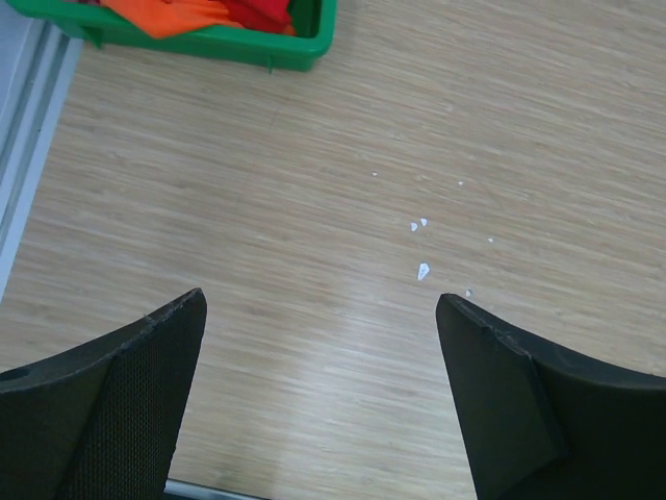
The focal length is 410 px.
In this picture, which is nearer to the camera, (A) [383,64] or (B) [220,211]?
(B) [220,211]

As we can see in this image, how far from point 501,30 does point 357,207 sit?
0.746ft

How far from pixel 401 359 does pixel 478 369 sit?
261 mm

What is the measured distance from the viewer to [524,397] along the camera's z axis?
86 millimetres

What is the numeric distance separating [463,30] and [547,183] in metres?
0.17

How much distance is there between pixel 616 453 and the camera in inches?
2.39

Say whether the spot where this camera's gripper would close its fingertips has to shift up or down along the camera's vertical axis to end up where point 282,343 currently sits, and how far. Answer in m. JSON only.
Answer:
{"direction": "down", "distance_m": 0.061}

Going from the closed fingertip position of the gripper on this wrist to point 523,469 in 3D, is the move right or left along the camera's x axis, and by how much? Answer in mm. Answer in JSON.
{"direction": "right", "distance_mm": 44}

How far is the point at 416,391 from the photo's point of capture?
0.36 metres

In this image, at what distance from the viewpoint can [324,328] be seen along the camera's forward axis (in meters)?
0.36

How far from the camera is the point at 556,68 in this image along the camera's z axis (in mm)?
397

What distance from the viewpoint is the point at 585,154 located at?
1.290 feet

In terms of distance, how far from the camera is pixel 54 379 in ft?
0.23

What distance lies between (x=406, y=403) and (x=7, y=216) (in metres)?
0.38

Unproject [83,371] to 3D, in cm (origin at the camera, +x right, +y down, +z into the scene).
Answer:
(-4.8, 2.3, 7.7)

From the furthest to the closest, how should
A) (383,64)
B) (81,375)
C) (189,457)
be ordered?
(383,64) > (189,457) > (81,375)

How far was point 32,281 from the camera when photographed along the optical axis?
0.34 metres

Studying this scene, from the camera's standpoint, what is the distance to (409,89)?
0.38m

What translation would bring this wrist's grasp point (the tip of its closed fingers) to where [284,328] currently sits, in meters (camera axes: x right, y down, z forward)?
(-0.040, 0.048, 0.207)

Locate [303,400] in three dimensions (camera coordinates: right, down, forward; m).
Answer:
(-0.027, 0.128, 0.354)

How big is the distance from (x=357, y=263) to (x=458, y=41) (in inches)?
9.28

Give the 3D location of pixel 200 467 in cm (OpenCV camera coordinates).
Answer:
(-11.3, 18.2, 34.3)

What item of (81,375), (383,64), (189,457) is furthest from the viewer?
(383,64)

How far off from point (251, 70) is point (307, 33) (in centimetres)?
6.0

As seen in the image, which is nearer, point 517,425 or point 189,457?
point 517,425

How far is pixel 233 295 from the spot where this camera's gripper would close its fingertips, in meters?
0.22
